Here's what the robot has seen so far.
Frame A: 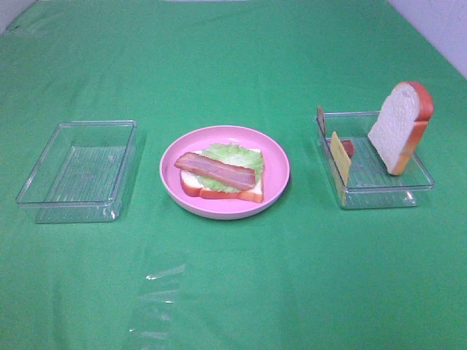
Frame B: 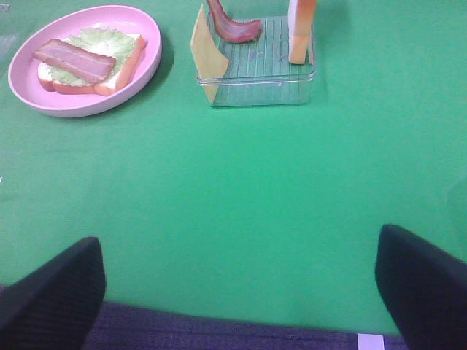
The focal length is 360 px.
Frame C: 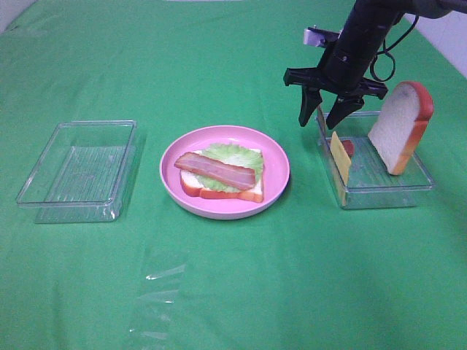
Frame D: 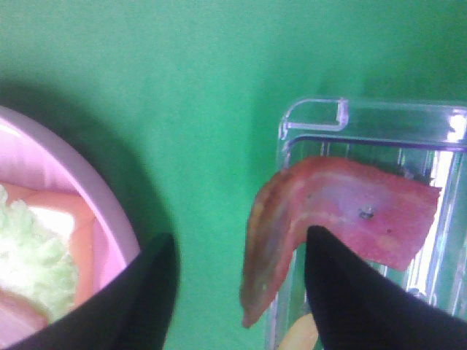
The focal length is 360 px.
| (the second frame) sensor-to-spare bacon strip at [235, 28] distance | 0.508 meters |
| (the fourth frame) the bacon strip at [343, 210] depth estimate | 0.170 meters |
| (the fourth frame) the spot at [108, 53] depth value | 0.194 meters |
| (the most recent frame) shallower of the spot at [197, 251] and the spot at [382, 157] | the spot at [382, 157] |
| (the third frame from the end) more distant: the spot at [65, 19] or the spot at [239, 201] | the spot at [65, 19] |
